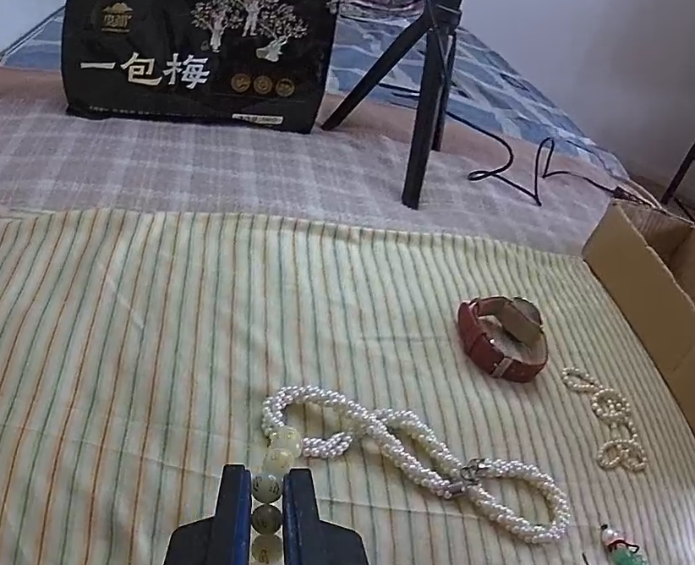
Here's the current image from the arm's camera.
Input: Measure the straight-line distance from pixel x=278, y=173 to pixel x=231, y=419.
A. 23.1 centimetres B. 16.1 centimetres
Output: A
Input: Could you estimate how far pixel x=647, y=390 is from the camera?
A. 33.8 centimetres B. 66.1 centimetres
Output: A
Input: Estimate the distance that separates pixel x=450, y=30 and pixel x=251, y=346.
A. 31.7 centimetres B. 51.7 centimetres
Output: A
